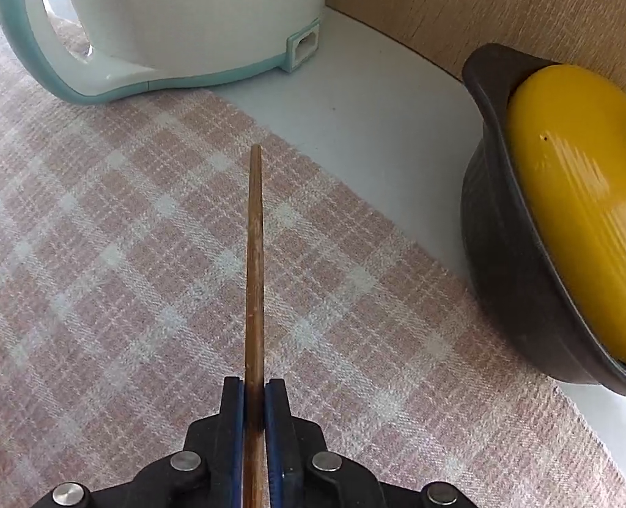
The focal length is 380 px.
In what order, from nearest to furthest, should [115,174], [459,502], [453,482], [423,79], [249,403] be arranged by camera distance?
[459,502] < [249,403] < [453,482] < [115,174] < [423,79]

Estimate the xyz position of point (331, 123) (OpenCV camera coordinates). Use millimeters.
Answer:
(13, -78, 218)

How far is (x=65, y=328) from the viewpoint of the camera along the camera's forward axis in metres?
0.158

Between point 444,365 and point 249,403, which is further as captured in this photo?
point 444,365

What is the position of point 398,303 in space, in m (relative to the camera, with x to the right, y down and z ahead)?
(0.042, 0.023, 0.179)

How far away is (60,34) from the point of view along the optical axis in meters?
0.243

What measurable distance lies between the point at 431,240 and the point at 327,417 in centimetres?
10.4

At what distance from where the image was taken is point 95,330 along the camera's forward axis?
0.160 meters

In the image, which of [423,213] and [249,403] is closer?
[249,403]

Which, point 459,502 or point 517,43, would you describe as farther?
point 517,43

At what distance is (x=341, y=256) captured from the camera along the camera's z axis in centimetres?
18.5

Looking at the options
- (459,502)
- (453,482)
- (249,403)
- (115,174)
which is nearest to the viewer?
(459,502)

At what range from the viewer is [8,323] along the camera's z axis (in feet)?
0.508

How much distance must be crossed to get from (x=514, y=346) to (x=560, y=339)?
0.144ft

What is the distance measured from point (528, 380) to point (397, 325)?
0.270 ft

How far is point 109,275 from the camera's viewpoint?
0.171m

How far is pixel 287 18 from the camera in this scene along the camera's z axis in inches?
7.56

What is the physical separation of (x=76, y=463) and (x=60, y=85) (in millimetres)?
203

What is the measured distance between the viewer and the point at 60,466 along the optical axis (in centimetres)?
13.3

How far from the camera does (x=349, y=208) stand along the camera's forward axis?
0.195 m

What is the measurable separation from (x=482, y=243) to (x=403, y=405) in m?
0.082

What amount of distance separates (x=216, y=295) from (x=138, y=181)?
0.082 metres

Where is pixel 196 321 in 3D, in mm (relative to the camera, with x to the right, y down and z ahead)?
(-54, 31, 167)
